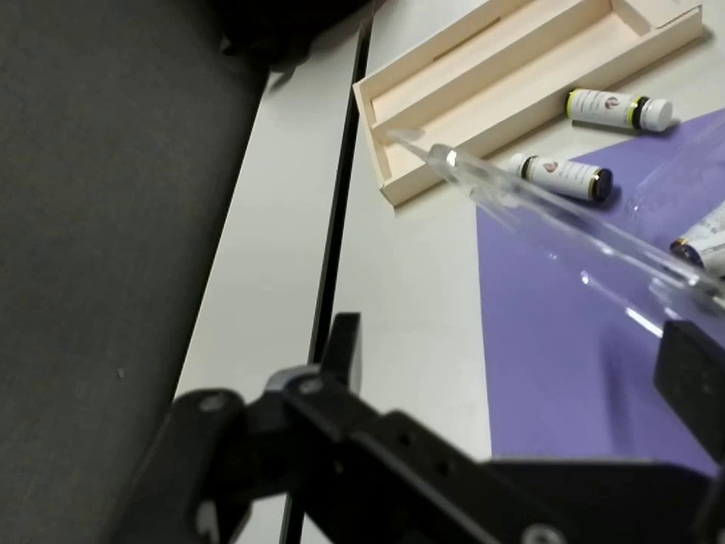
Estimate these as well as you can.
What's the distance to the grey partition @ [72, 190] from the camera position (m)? 0.538 meters
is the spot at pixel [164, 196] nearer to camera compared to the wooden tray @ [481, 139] nope
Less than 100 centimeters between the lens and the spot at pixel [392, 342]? yep
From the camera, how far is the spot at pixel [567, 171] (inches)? 15.4 inches
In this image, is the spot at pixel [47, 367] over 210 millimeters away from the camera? yep
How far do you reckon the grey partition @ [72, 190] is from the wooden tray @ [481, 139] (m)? 0.376 meters
